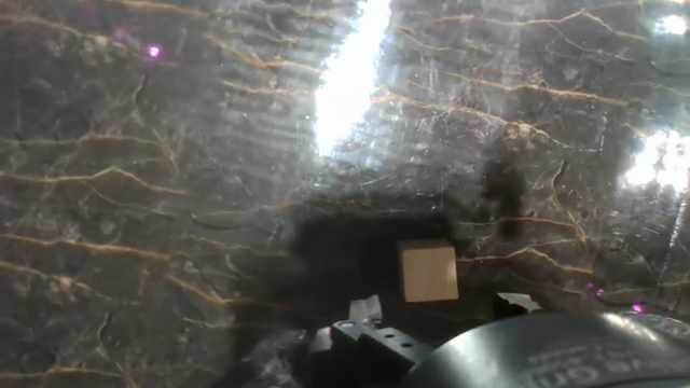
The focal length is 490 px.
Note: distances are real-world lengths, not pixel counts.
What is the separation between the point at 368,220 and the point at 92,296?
0.175 meters

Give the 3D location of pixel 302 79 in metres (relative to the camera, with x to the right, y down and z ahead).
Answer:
(-0.030, -0.071, 0.292)

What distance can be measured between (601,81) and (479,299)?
15.3 cm

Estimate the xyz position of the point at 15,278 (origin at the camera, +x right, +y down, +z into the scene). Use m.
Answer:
(-0.205, 0.050, 0.297)

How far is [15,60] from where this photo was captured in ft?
0.936

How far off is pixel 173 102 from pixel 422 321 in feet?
0.665

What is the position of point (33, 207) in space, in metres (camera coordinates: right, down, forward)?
(-0.191, 0.006, 0.294)

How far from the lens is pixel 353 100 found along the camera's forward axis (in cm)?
29.5

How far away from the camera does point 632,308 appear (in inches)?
12.26

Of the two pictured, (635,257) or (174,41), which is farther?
(635,257)

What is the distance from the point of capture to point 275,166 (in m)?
0.297

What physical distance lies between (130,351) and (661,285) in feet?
1.101

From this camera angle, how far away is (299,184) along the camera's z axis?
0.298m

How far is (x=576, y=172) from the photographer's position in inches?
11.93

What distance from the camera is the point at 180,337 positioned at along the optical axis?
30.4 cm

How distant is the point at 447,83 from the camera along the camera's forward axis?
11.64 inches

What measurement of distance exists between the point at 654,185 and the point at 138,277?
324mm

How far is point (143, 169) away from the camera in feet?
0.965
